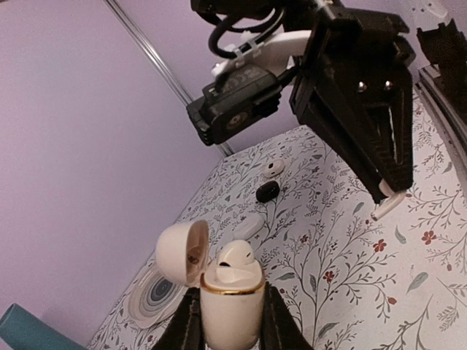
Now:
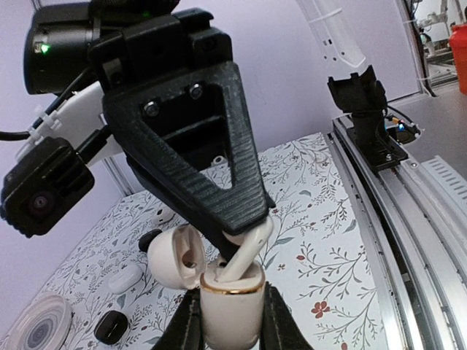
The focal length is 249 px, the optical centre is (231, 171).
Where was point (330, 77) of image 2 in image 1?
[418, 28]
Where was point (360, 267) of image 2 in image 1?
[458, 202]
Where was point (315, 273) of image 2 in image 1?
[422, 208]
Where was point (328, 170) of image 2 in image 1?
[422, 118]
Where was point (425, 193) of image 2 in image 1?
out of view
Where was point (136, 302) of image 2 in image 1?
[262, 247]
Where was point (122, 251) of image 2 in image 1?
[237, 204]
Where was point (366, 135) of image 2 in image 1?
[453, 84]
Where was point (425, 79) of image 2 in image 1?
out of view
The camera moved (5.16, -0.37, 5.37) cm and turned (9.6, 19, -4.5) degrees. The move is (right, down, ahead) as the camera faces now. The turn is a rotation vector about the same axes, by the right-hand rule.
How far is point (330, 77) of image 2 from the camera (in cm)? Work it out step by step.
In image 1: (418, 28)
Lens distortion: too large to triangulate
Depth by eye ≈ 37.1 cm
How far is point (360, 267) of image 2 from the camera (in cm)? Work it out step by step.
In image 1: (458, 202)
Lens distortion: too large to triangulate
Depth by eye ≈ 22.5 cm
